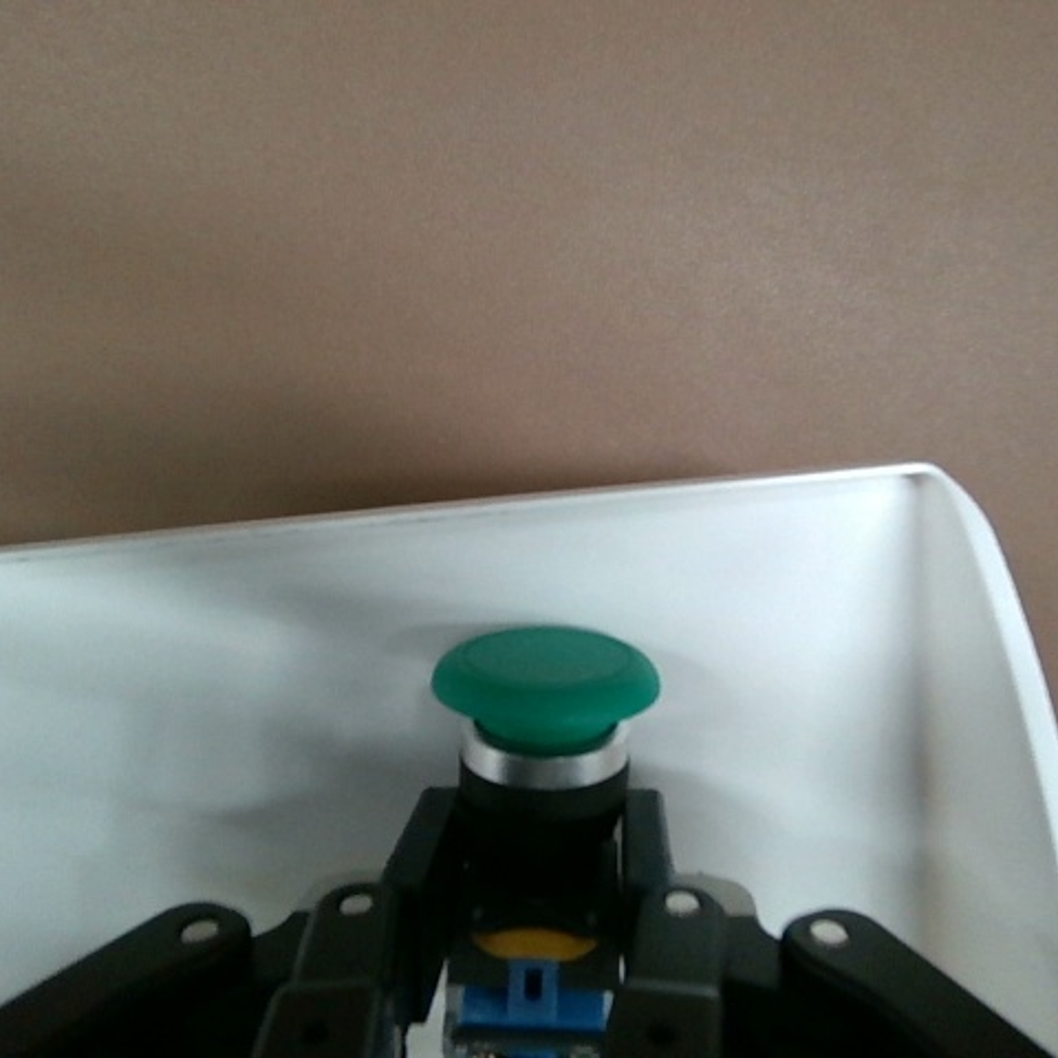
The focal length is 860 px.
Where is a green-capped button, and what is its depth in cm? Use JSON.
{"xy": [545, 693], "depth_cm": 14.5}
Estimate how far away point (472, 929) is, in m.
0.14
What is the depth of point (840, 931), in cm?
10.8
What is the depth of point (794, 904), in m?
0.18
